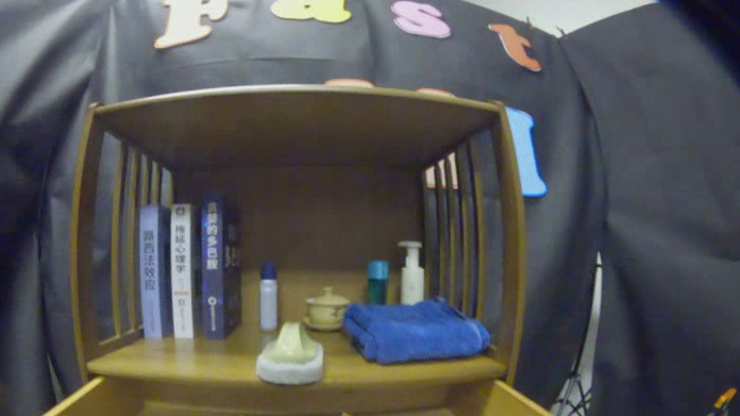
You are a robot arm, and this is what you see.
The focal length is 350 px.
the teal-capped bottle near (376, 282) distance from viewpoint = 64.0 centimetres
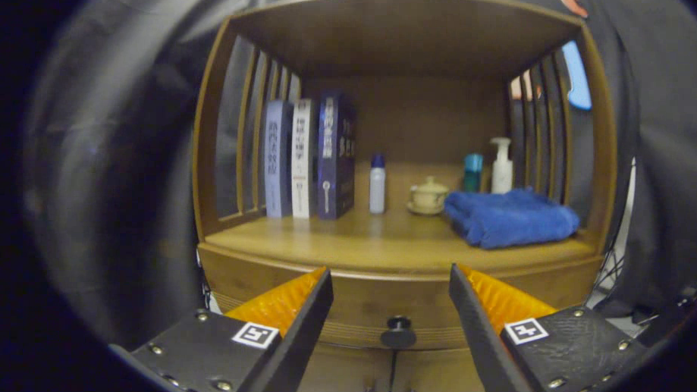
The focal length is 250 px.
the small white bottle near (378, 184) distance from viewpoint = 51.8 centimetres
